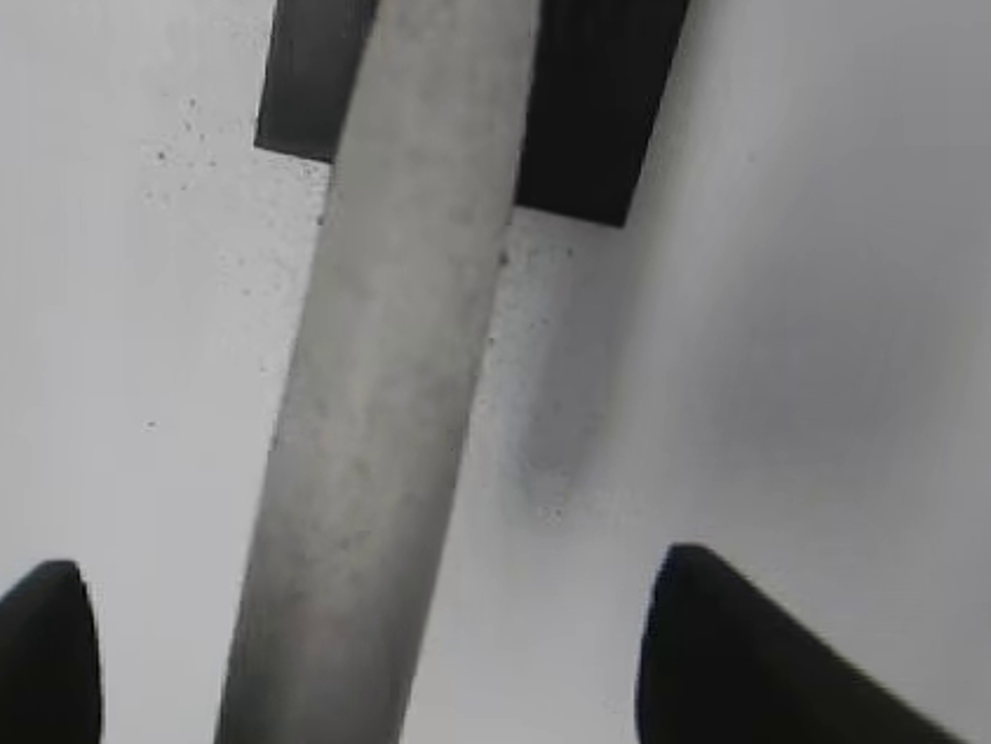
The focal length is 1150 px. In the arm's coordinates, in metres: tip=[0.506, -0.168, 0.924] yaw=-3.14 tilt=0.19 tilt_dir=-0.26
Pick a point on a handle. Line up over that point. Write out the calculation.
Handle: pixel (381, 357)
Where the gripper would land: (374, 649)
Offset right in the picture ≈ 0.002 m
Offset up in the picture ≈ 0.034 m
Picture right, in the arm's axes = (cos(yaw), sin(yaw)) = (cos(-3.14), sin(-3.14)) = (-1.000, -0.002)
Picture up, in the arm's axes = (-sin(yaw), cos(yaw)) = (0.002, -1.000)
Move = offset right × picture right + offset up × picture up = 0.002 × (-1.000, -0.002) + 0.034 × (0.002, -1.000) = (-0.002, -0.034) m
Goal = tip + move = (0.506, -0.168) + (-0.002, -0.034) = (0.504, -0.202) m
Length of the move = √((-0.002)² + (-0.034)²) = 0.034 m
Lined up before the move (within 0.02 m)? 0.034 ≥ 0.02, so no
